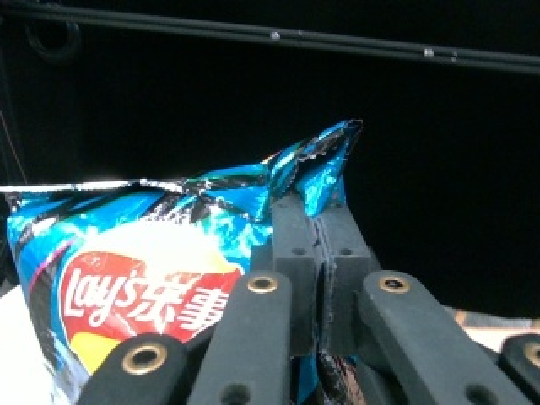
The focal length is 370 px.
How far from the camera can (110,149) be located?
134.4 cm

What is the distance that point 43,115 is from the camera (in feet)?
4.25

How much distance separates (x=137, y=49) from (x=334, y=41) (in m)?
0.63

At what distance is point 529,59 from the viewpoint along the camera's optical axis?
956mm

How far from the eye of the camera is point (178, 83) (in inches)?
47.27

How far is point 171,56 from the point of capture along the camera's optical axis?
46.12 inches

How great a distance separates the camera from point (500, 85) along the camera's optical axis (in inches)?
39.86

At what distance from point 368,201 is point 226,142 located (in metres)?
0.52

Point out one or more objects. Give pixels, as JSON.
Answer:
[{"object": "chip bag", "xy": [159, 253]}]

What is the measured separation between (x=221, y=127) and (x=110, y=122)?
414 mm

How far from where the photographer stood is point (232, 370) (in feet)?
0.17

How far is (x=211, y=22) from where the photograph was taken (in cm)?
108.8

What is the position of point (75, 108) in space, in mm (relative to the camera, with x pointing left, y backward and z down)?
(705, -1321, -339)

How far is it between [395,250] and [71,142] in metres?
1.25

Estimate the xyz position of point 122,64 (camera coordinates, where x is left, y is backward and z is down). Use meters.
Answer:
(0.492, -1.216, -0.458)
